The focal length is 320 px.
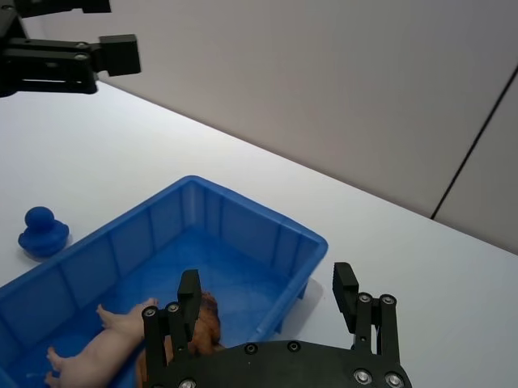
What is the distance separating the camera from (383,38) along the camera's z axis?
1.302 feet

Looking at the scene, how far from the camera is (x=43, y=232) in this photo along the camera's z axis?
33.6cm

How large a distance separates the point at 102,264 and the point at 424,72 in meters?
0.418

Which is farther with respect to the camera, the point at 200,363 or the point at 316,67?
the point at 316,67

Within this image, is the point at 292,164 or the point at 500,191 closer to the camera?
the point at 500,191

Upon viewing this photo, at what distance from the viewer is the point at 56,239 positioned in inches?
13.33

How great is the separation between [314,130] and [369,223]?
0.567 feet

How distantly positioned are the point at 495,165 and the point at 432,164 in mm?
70

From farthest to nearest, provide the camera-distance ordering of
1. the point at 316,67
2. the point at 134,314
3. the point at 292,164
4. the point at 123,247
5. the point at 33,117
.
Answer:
the point at 33,117 > the point at 292,164 > the point at 316,67 > the point at 123,247 > the point at 134,314

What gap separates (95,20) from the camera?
67.2 cm

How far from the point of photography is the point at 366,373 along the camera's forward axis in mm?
101

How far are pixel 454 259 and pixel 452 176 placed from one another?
4.34 inches

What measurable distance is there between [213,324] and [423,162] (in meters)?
0.351

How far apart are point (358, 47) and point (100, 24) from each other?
1.828 feet

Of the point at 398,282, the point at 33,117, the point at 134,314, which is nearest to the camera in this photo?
the point at 134,314

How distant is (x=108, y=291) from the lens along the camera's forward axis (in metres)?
0.306

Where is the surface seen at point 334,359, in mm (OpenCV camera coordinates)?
(25, 55, 105)

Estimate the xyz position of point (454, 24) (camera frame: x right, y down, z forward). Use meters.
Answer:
(0.219, -0.190, 0.351)

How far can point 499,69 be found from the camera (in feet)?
1.137

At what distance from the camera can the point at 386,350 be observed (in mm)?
126

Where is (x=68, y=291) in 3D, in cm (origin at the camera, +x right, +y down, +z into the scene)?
(-16.1, 8.3, 26.8)

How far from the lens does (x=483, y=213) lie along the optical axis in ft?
1.383

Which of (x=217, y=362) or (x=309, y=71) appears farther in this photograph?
(x=309, y=71)
